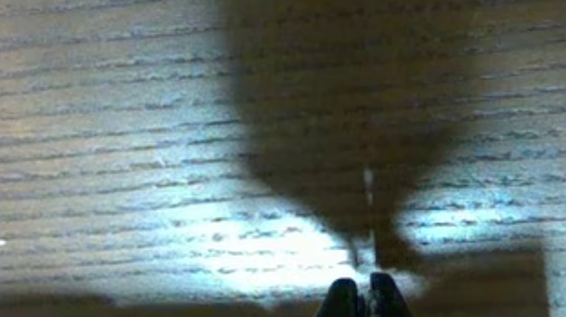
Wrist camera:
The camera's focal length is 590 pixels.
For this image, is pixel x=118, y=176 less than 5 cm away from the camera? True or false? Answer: False
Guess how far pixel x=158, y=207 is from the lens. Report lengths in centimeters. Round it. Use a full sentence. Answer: In this image, the depth of pixel x=158, y=207 is roughly 11 cm.
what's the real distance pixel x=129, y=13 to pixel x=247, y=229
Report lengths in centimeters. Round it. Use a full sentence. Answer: The straight-line distance between pixel x=129, y=13 and pixel x=247, y=229 is 4 cm.
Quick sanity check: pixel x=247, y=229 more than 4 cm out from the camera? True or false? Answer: True
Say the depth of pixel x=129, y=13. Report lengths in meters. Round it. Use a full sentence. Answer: The camera sees pixel x=129, y=13 at a depth of 0.09 m.
